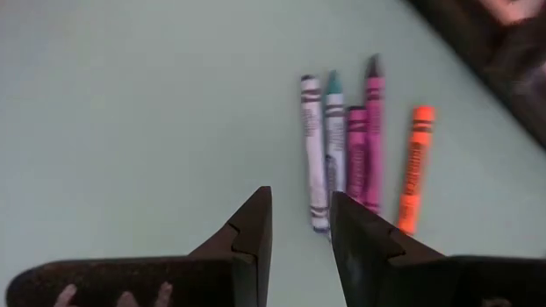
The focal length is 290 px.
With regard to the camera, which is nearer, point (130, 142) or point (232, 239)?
point (232, 239)

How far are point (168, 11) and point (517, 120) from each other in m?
0.19

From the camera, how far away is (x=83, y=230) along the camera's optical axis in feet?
0.48

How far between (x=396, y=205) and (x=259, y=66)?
102mm

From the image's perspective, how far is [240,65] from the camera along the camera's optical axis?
5.77 inches

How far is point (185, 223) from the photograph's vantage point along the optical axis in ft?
0.49

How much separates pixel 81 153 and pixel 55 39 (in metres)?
0.06

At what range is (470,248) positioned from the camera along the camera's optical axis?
15.0cm

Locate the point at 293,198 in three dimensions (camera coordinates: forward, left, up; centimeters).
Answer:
(15.0, -1.1, -2.4)

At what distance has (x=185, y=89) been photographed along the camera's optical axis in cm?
14.6

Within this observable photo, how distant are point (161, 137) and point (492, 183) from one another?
0.18 metres

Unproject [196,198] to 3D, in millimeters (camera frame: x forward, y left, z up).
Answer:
(148, 40, -23)

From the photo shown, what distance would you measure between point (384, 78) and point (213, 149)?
9.6 cm

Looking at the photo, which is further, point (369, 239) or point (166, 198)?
point (166, 198)

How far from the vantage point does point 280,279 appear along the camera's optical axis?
0.15 metres

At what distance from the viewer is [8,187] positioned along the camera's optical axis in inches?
5.73

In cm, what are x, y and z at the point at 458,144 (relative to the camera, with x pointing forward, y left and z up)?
(14.9, -9.9, 0.5)

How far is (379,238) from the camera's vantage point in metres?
0.07

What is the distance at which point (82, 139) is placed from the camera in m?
0.15

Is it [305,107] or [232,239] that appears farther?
[305,107]

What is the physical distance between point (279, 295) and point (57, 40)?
0.17m
